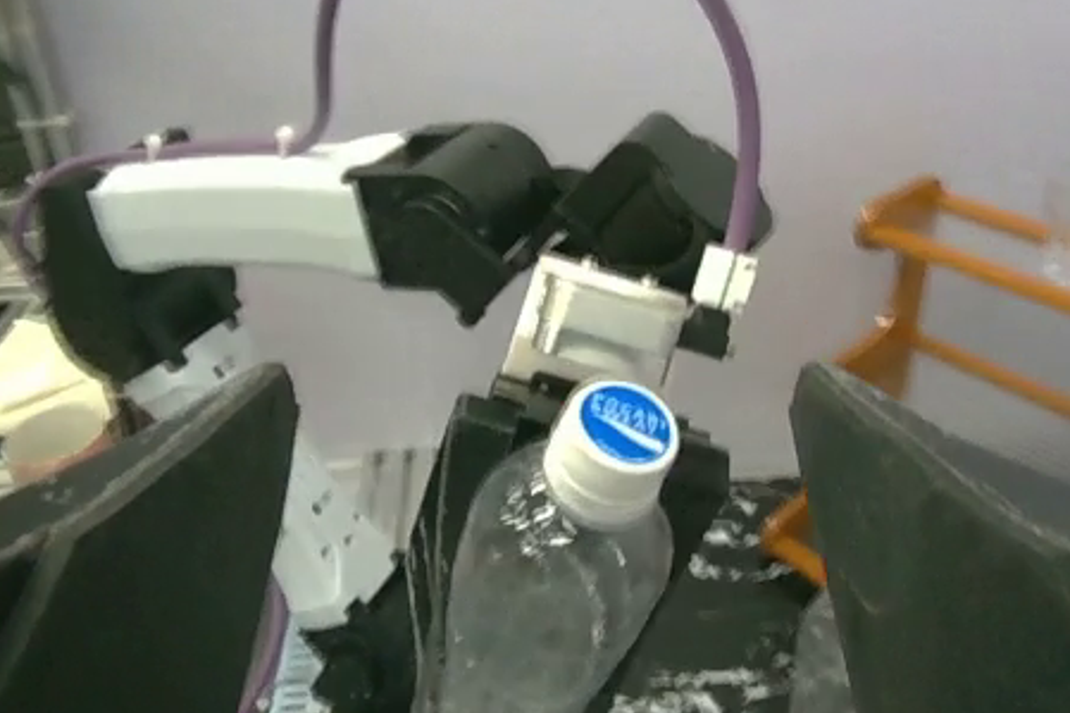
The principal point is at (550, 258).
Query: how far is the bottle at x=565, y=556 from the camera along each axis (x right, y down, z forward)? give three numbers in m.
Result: (0.004, 0.077, 0.241)
